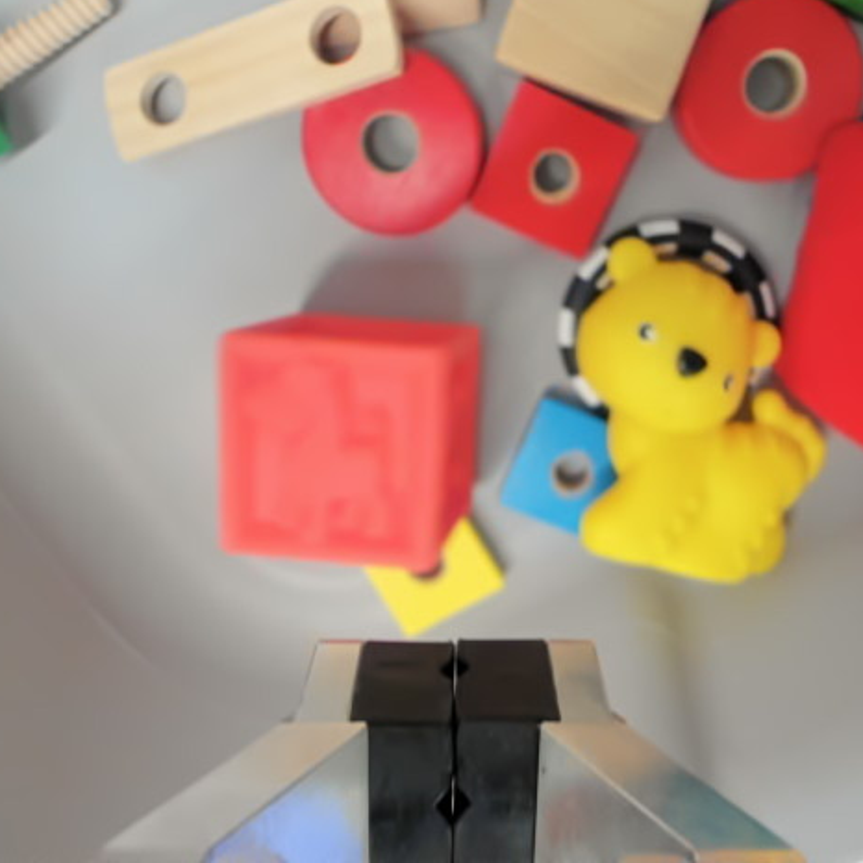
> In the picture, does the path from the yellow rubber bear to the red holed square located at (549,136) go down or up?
up
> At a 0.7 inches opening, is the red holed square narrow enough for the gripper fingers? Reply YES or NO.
NO
